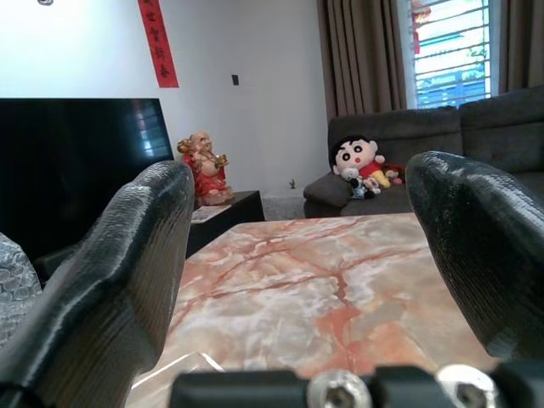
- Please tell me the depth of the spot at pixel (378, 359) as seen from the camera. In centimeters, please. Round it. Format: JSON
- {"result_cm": 33}
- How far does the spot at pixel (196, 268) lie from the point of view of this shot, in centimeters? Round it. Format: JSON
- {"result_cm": 66}
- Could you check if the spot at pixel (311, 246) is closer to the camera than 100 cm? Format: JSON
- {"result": true}
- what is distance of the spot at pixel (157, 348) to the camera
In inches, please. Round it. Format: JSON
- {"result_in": 3}
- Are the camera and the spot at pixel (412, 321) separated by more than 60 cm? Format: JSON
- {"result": false}
